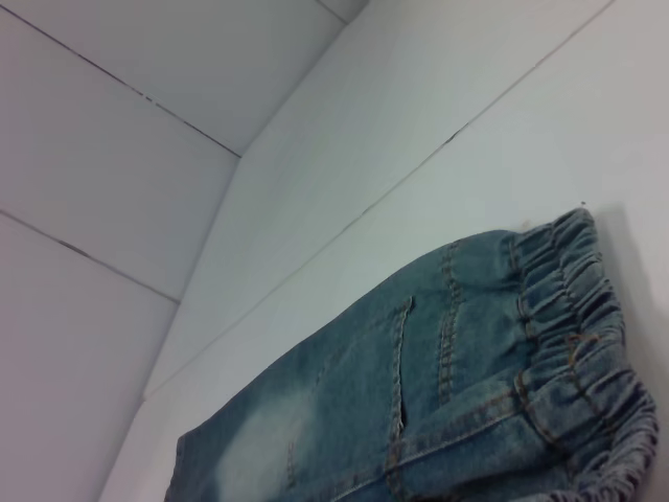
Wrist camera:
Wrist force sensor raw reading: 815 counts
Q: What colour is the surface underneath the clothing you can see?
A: The surface is white.
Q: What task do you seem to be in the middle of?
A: I seem to be handling a piece of clothing, perhaps to fold it or lay it flat.
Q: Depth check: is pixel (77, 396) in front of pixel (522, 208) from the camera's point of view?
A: No
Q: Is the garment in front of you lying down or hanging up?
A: It is lying down on a flat surface.
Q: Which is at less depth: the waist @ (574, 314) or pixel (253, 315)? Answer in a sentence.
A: The waist @ (574, 314) is nearer.
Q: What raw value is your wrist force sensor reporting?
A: My wrist force sensor is reporting 815 counts.
